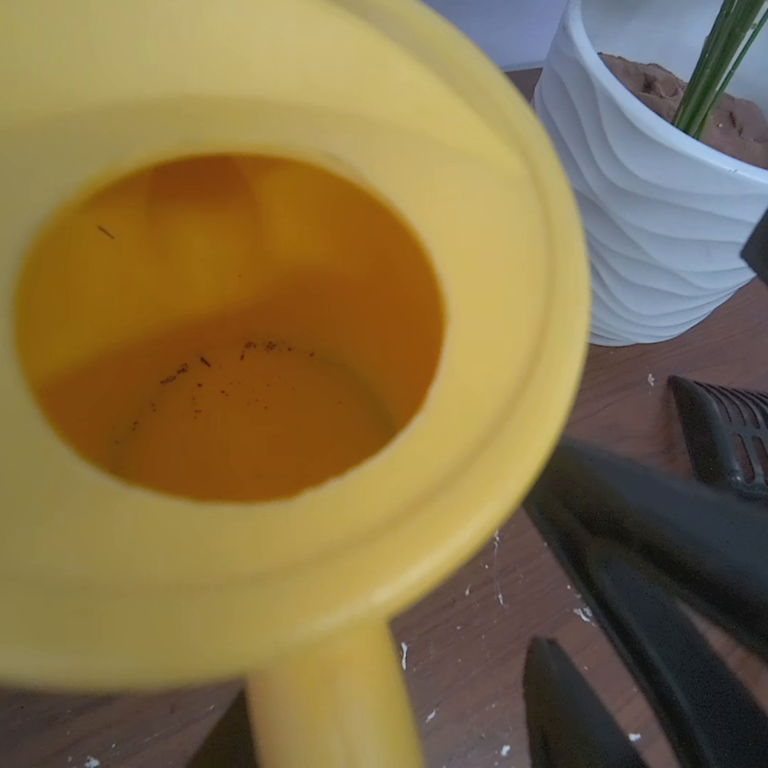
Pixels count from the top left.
Prompt: teleop check: sideways distance from claw to the white ribbed pot @ (673, 201)? Use a full sentence.
Response: Measured sideways from the fingers, the position of the white ribbed pot @ (673, 201) is 14.2 cm right.

Prompt: find the forward offset of the white ribbed pot @ (673, 201) from the fingertips along the tool axis
Use a full sentence.
Response: Along the tool axis, the white ribbed pot @ (673, 201) sits beyond the tool tip by 20.7 cm.

